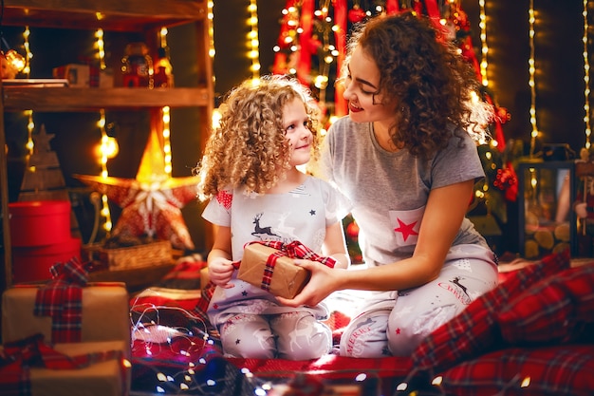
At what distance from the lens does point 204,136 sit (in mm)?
3439

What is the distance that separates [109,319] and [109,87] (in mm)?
1742

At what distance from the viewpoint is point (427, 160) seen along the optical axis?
2023 millimetres

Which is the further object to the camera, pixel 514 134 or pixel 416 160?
pixel 514 134

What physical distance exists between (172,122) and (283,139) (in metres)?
2.03

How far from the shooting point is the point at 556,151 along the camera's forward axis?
372 centimetres

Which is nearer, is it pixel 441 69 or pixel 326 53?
pixel 441 69

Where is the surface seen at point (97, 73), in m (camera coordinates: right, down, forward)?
(-0.88, -0.55, 3.20)

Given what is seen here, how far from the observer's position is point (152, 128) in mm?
3707

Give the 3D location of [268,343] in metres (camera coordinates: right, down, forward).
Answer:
(-0.08, 0.40, 1.97)

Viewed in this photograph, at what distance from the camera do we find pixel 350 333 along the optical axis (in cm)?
202

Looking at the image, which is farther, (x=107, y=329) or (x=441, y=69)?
(x=441, y=69)

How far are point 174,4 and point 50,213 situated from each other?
1.08 m

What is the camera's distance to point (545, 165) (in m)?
3.57

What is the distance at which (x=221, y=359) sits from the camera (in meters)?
1.83

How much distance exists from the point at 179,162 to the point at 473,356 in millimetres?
2661

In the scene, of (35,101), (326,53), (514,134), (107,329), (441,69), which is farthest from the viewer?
(514,134)

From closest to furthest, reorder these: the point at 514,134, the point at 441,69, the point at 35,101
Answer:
the point at 441,69
the point at 35,101
the point at 514,134

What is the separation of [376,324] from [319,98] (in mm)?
1791

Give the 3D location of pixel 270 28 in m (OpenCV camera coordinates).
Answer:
(-0.15, -0.95, 4.06)

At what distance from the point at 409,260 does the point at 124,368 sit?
2.70 ft

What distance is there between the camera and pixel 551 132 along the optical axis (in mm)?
4227

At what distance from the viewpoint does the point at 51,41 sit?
3.53 meters
